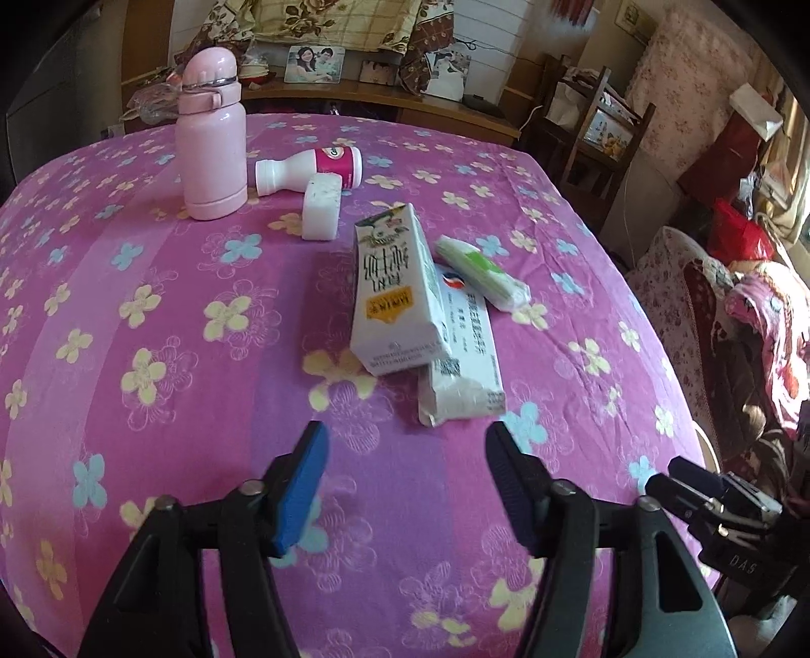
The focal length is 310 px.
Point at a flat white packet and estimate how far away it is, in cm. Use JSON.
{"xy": [466, 365], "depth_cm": 18.3}
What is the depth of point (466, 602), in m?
0.12
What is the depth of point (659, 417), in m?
0.23
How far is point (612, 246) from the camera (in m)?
1.37
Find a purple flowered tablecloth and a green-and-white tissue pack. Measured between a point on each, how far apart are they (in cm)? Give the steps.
Purple flowered tablecloth: pixel (152, 304), depth ≈ 17.6 cm
Green-and-white tissue pack: pixel (481, 274), depth ≈ 21.9 cm
Offset across the image ≈ 24.7 cm
Depth offset = 21.9 − 17.6 = 4.3 cm
Distance = √(offset across the image² + depth offset²) = √(24.7² + 4.3²) = 25.1 cm
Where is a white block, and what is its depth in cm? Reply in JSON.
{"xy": [322, 208], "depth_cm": 22.3}
